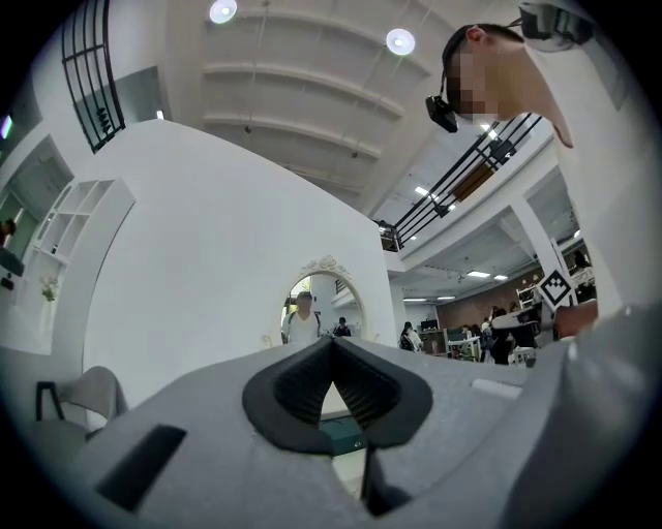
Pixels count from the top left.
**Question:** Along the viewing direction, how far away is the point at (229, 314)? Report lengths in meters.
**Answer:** 0.643

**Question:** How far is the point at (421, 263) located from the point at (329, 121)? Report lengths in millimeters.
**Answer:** 4495

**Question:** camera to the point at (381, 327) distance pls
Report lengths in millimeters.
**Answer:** 868

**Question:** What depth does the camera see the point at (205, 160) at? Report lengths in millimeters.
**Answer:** 962

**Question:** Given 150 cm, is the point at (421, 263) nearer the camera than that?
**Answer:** No

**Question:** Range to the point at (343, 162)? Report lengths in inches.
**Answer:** 183.3

